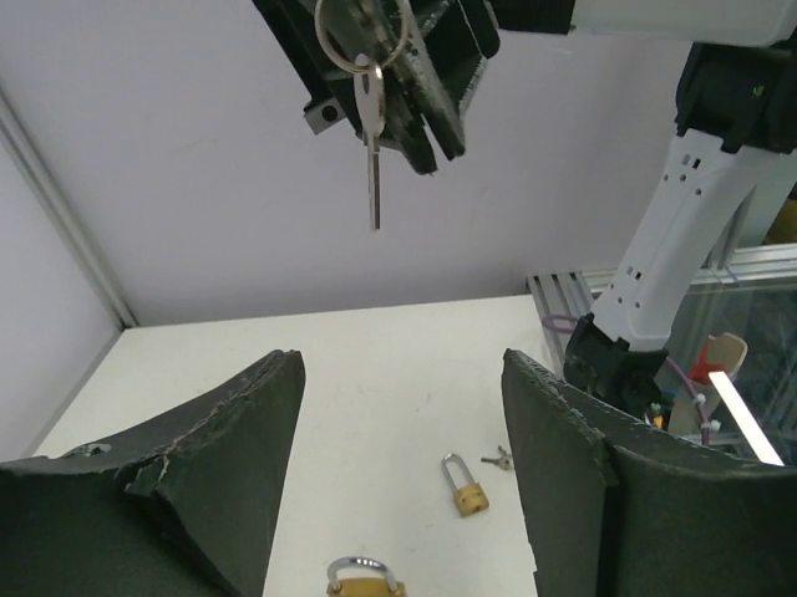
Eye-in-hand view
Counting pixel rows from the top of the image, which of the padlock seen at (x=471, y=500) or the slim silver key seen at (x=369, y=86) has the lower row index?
The slim silver key
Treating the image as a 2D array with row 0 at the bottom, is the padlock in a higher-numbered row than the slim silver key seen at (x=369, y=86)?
No
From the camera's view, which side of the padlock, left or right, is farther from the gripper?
Right
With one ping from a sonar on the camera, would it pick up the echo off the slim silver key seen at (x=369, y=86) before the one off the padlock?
Yes
